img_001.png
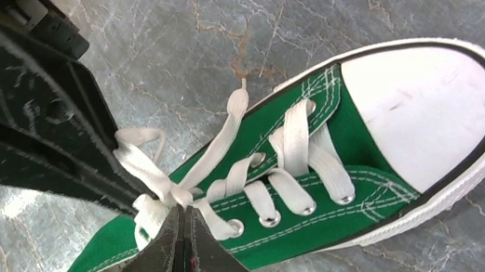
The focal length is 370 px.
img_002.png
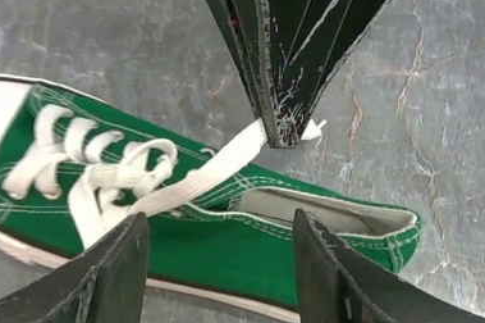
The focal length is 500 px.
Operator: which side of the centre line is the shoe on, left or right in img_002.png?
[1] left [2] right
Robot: [1] left
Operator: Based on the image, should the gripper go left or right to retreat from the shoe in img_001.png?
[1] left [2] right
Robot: [1] left
